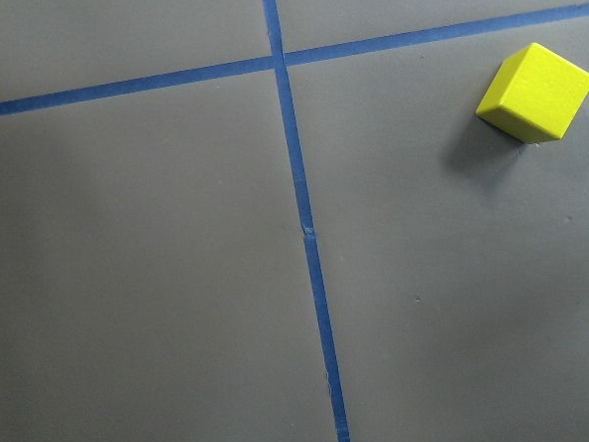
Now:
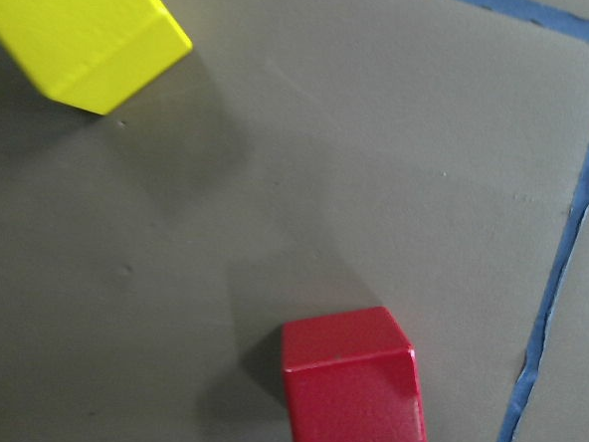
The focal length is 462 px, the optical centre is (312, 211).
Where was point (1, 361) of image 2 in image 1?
[522, 295]
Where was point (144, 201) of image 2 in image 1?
[564, 179]
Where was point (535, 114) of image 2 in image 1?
out of view
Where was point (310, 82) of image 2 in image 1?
out of view
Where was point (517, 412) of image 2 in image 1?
out of view
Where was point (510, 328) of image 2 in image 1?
out of view
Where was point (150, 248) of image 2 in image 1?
[576, 202]
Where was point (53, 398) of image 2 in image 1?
[555, 303]
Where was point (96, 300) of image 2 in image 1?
[558, 241]
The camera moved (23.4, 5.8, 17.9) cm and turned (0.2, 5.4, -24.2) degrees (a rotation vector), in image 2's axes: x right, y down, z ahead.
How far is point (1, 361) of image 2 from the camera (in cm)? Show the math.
Match in image 1: (522, 295)
Lens distortion: small
Corrected for the turn = (522, 295) rotated by (-0.2, -5.4, 24.2) degrees = (422, 361)
Parallax in x = 422 - 1 = 421 px
Pixels from centre = 422 - 312 = 110 px
Depth = (focal length × move right - pixels from centre × move ahead) / parallax = (462 × 23.4 - 110 × 17.9) / 421 = (10810.8 - 1969) / 421 = 8841.8 / 421 = 21.0 cm
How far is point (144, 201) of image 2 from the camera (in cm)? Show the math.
Match in image 1: (564, 179)
Lens distortion: small
Corrected for the turn = (564, 179) rotated by (-0.2, -5.4, 24.2) degrees = (502, 275)
Parallax in x = 502 - 144 = 358 px
Pixels from centre = 502 - 312 = 190 px
Depth = (focal length × move right - pixels from centre × move ahead) / parallax = (462 × 23.4 - 190 × 17.9) / 358 = (10810.8 - 3401) / 358 = 7409.8 / 358 = 20.7 cm
